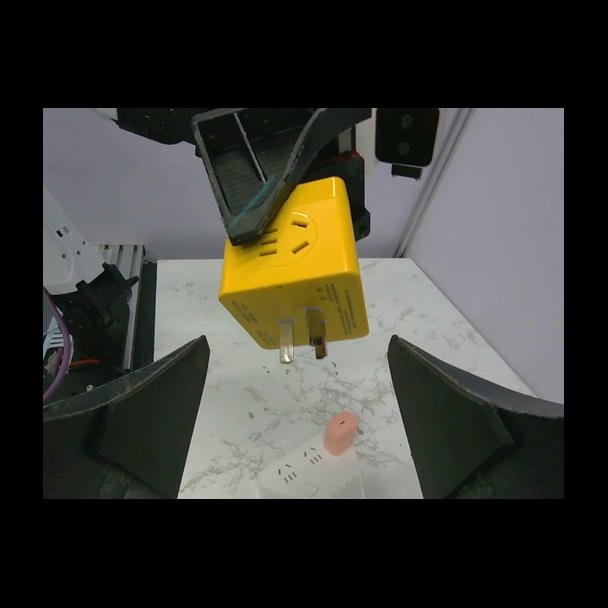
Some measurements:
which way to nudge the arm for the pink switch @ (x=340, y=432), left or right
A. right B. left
A. right

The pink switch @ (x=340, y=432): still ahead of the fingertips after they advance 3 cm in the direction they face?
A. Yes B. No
A. Yes

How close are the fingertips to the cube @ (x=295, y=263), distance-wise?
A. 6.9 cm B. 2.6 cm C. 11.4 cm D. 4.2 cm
D. 4.2 cm

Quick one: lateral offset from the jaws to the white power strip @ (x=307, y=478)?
0.9 cm right.

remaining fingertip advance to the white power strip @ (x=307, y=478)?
0.9 cm.

